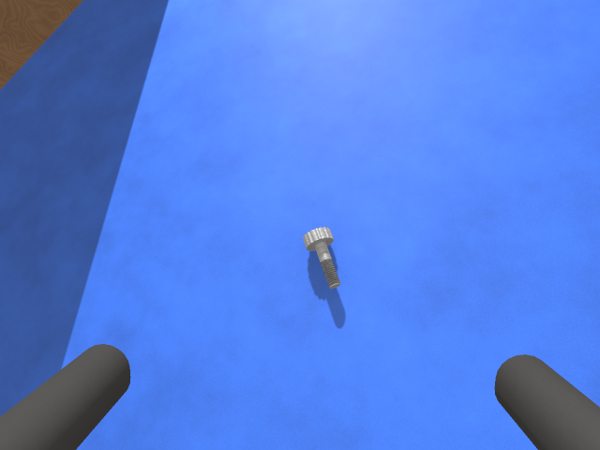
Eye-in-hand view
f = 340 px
From this vantage point, how far off is the bolt seen at x=321, y=244?
a. 131 mm
b. 363 mm
c. 218 mm
d. 604 mm
-> c. 218 mm
Pixel x=311, y=78 and the bolt seen at x=321, y=244: distance?
a. 61 mm
b. 97 mm
c. 155 mm
-> c. 155 mm
Does pixel x=492, y=70 appear deeper in the image than pixel x=500, y=321?
a. Yes
b. No
-> a. Yes
Depth-wise, pixel x=412, y=58 or pixel x=300, y=308: which comes first?
a. pixel x=412, y=58
b. pixel x=300, y=308
-> b. pixel x=300, y=308
How far from the camera would you say pixel x=311, y=78 is?
a. 64 mm
b. 288 mm
c. 136 mm
d. 30 mm
-> b. 288 mm
How much further from the lens than pixel x=595, y=120 is pixel x=103, y=109?
a. 131 mm
b. 1329 mm
c. 283 mm
d. 613 mm
-> a. 131 mm
